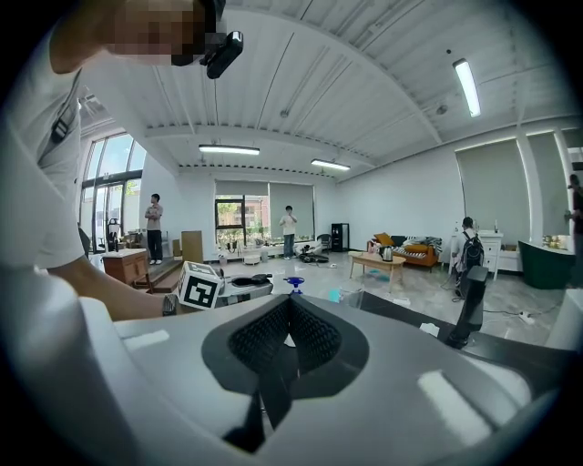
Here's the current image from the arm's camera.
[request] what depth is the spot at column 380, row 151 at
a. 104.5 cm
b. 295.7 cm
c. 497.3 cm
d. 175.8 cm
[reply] b. 295.7 cm
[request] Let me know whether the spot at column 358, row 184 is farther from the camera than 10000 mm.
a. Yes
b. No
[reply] b. No
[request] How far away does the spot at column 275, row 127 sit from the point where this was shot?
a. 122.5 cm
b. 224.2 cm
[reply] b. 224.2 cm
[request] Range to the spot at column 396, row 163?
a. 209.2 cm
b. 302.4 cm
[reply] b. 302.4 cm
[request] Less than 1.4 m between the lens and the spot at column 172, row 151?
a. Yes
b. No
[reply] b. No
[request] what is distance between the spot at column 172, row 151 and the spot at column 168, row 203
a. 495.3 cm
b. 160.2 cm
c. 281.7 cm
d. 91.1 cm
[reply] b. 160.2 cm
